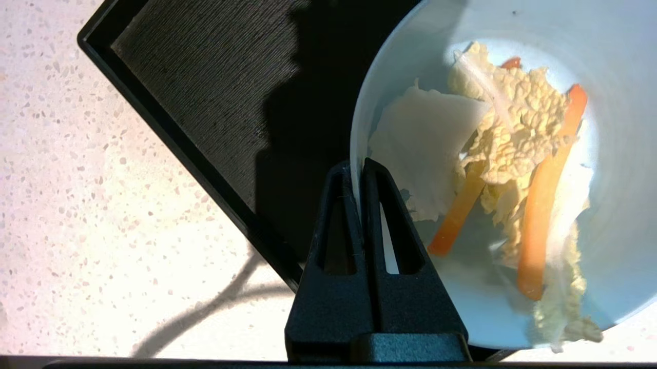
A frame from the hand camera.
extra depth of the point at (209, 317) over the point at (282, 16)	4.3 centimetres
Euclidean the point at (282, 16)–the point at (103, 196)	14.4 centimetres
which nearer the point at (520, 110) or the point at (200, 29)	the point at (520, 110)
closer to viewer the point at (610, 79) vs the point at (103, 196)	the point at (610, 79)
depth reading for the point at (520, 198)	12.9 centimetres
d(the point at (610, 79), the point at (200, 29))	17.8 centimetres
